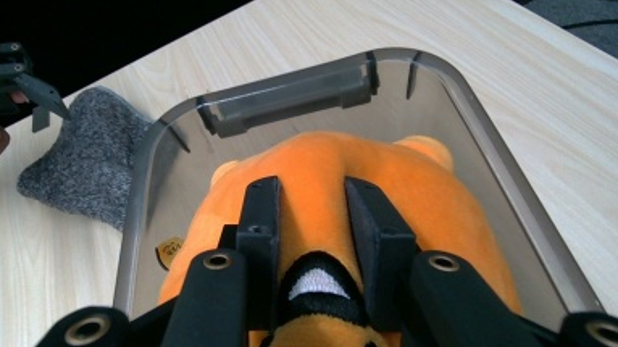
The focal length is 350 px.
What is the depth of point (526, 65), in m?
0.309
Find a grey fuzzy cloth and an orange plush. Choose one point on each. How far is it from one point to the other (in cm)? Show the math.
Grey fuzzy cloth: at (78, 179), depth ≈ 31.8 cm
Orange plush: at (320, 341), depth ≈ 6.8 cm
Gap across the image ≈ 19.1 cm
Depth gap = 31.8 − 6.8 = 25.0 cm
Total distance = √(gap across the image² + depth gap²) = √(19.1² + 25.0²) = 31.5 cm
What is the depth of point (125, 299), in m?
0.139
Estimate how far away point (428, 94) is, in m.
0.174
